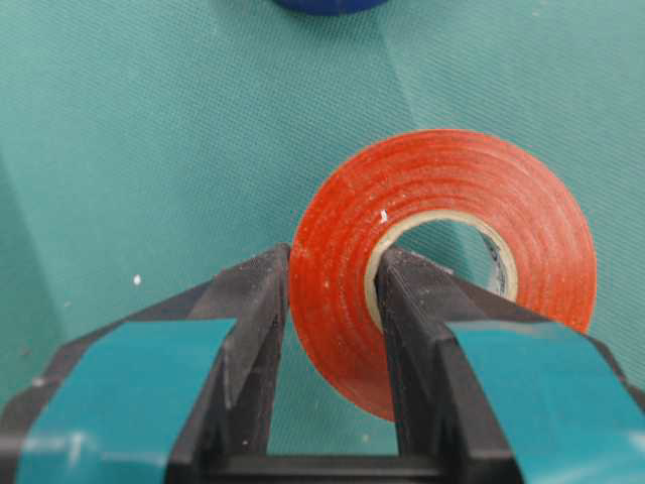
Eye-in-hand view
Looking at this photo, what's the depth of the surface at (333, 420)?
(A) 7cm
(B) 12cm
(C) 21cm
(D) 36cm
C
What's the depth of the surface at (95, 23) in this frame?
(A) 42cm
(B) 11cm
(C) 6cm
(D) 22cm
D
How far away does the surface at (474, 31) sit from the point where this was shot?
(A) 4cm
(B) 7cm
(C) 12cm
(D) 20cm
D
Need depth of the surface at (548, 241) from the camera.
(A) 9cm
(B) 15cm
B
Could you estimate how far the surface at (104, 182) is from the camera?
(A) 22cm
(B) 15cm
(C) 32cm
A
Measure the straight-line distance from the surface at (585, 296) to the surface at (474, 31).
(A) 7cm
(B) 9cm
B
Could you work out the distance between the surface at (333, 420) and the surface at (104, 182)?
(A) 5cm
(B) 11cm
B
